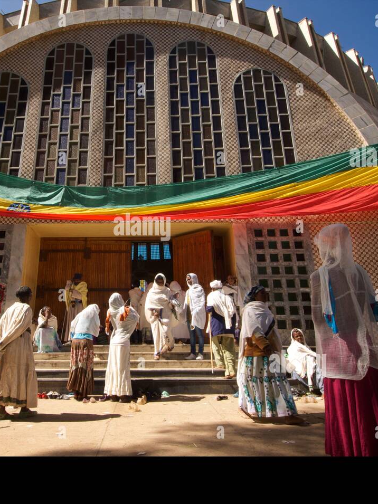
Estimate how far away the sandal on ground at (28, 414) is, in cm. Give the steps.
Edges: (17, 414), (36, 415)
Real size ≈ 20.4 cm
Size in pixels = √((36 − 17)² + (415 − 414)²) = 19 px
Focal length ≈ 380 px
Distance = focal length × real size ÷ size in pixels = 380 × 20.4 ÷ 19 = 408.0 cm
